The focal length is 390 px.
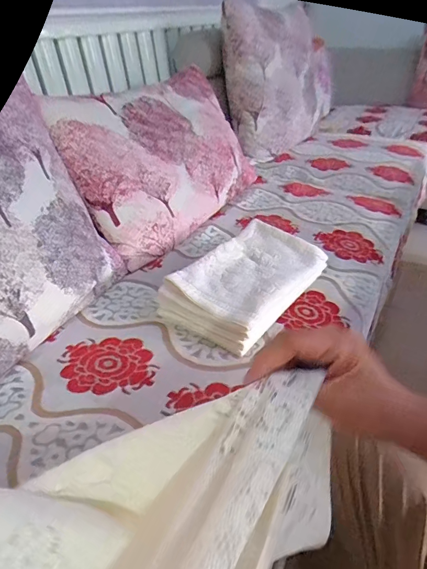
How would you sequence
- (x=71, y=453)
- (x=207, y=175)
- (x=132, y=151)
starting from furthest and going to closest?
(x=207, y=175) > (x=132, y=151) > (x=71, y=453)

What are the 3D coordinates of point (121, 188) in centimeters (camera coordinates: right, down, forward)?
(-20.9, -21.7, 87.4)

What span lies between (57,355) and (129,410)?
0.191 m

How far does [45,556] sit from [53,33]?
1.186 m

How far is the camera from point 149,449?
1.033 feet

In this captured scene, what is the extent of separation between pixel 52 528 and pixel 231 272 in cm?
52.5

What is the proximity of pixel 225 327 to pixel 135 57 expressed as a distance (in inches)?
43.03

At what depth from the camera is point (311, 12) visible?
1.566m

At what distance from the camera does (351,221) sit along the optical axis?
106.6 centimetres

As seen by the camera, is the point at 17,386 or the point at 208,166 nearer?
the point at 17,386

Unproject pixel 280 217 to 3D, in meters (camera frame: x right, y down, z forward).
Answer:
(0.188, -0.186, 1.079)

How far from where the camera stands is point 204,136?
1039mm

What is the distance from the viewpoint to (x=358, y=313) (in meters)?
0.793

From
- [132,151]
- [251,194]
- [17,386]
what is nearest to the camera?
[17,386]

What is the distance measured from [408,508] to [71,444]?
0.422m

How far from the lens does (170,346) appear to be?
2.236ft

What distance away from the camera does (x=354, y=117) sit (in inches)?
69.26

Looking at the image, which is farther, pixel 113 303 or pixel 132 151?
pixel 132 151

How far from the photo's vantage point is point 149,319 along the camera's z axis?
0.747 meters

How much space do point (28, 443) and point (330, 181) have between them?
1161mm

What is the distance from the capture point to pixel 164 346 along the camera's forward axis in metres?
0.680

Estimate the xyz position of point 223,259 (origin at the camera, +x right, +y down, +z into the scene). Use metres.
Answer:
(0.020, -0.051, 0.784)
